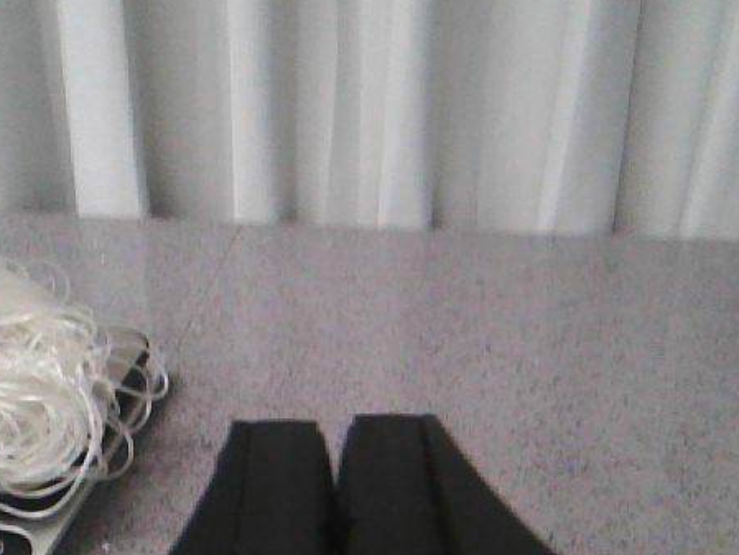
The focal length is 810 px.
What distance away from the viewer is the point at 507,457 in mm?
430

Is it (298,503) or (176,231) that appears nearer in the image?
(298,503)

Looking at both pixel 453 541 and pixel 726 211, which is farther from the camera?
pixel 726 211

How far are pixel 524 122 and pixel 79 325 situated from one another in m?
0.454

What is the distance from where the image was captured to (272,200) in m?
0.741

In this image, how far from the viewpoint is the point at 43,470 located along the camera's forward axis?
32.6cm

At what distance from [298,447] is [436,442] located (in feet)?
0.055

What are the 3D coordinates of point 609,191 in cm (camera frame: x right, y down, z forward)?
(20.5, -7.4, 71.2)

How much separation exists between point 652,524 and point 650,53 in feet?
1.372

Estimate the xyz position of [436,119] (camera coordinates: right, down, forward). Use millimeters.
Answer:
(58, -136, 697)

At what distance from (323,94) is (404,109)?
0.250 feet

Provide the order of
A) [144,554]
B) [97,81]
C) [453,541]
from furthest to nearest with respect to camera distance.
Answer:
[97,81] → [144,554] → [453,541]

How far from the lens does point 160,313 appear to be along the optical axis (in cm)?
55.9

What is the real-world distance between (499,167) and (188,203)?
0.950 feet

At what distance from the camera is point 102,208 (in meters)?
0.739

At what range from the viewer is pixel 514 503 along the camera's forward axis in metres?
0.399

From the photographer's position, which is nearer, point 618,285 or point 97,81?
point 618,285

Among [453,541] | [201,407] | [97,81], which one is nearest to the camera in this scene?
[453,541]

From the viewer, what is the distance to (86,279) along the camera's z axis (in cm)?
60.5

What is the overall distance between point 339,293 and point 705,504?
0.279 metres

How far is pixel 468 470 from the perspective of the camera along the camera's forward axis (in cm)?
9.4

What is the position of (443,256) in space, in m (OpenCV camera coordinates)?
(0.060, -0.017, 0.663)

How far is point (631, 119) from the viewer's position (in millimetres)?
699
